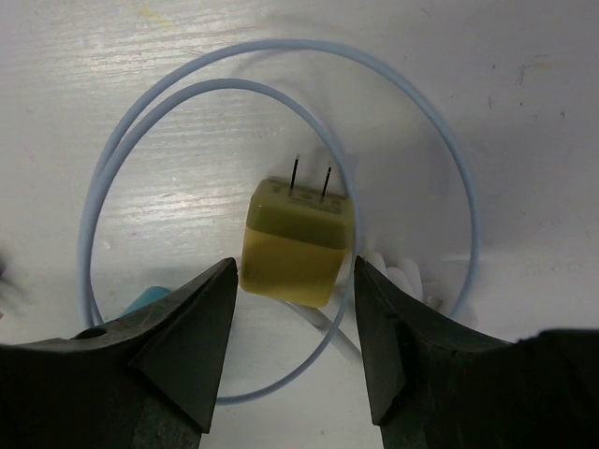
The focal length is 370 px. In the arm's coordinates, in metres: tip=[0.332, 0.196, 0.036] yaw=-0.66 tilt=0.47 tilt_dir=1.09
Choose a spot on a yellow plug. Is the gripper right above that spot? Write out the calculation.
Yellow plug: pixel (298, 226)
Going straight down, the gripper lands at: (294, 266)
Offset right in the image ≈ 0.002 m
Offset up in the image ≈ 0.017 m
Image right, in the arm's axes = (cos(yaw), sin(yaw)) = (cos(-0.66), sin(-0.66)) = (0.790, -0.613)
Image up, in the arm's axes = (-sin(yaw), cos(yaw)) = (0.613, 0.790)
Move = offset right · image right + offset up · image up = 0.002 · (0.790, -0.613) + 0.017 · (0.613, 0.790) = (0.012, 0.012) m
New position = tip + move = (0.332, 0.196) + (0.012, 0.012) = (0.344, 0.208) m
Distance to move = √(0.012² + 0.012²) = 0.017 m
Lined up (within 0.02 m)? 0.017 < 0.02, so yes
